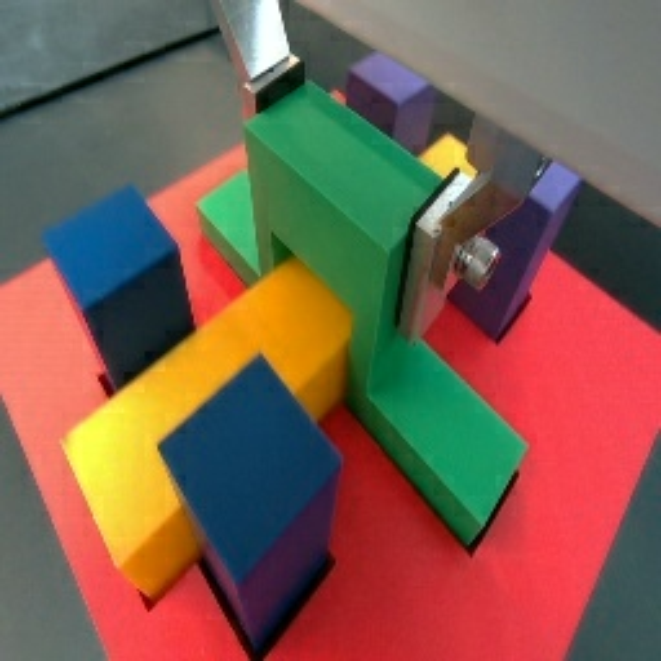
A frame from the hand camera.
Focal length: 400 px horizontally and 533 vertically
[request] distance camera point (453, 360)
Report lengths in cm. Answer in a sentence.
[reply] I'd estimate 17.4 cm.
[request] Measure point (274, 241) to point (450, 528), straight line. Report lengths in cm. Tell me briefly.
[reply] Close to 9.8 cm.
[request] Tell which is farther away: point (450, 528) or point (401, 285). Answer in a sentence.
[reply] Point (450, 528) is deeper.
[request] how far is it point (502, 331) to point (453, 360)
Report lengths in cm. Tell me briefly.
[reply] About 2.8 cm.
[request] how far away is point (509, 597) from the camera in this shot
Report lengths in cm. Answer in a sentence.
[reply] The camera is 12.9 cm from point (509, 597).
